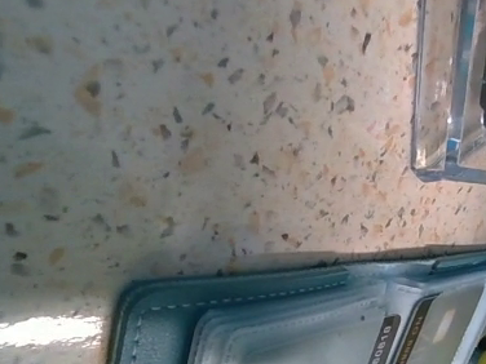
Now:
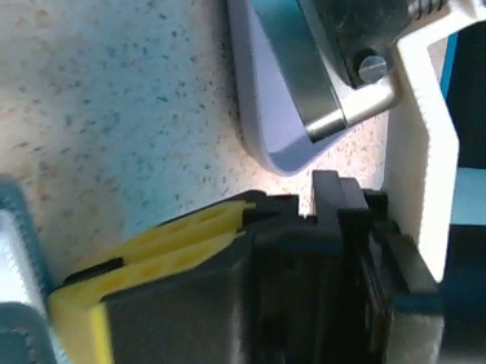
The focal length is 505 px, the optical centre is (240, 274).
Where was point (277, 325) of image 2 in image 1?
out of view
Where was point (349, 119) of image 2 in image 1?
moved
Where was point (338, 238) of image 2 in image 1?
moved
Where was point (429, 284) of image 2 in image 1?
out of view
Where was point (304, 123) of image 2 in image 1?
moved
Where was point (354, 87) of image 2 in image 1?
out of view
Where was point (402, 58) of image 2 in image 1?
out of view
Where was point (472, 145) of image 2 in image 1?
out of view
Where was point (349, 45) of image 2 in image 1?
out of view
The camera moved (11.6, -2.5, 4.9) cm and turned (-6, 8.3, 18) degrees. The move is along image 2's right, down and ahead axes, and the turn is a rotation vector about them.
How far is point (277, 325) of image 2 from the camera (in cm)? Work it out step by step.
Same point in image 1: out of view, so can't triangulate
Depth ≈ 12.2 cm
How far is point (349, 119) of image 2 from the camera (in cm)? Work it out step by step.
Same point in image 1: it moved, so can't triangulate
Depth ≈ 10.9 cm
